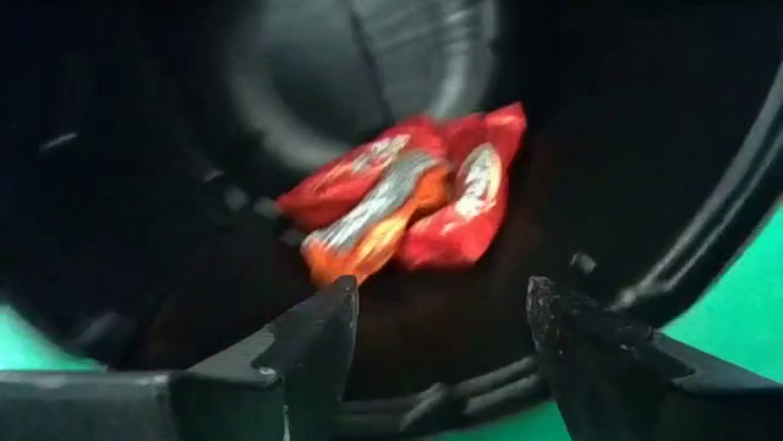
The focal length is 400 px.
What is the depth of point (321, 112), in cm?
17.3
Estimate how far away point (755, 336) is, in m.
0.135
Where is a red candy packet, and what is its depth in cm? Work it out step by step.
Location: (324, 196)
Edge pixels: (289, 217), (437, 129)
Span in the image = √((437 - 289)² + (217 - 129)²) = 172 px
Physical span ≈ 7.0 cm
Depth = focal length × physical span / span in the image = 400 × 7.0 / 172 = 16.3 cm
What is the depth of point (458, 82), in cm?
17.7
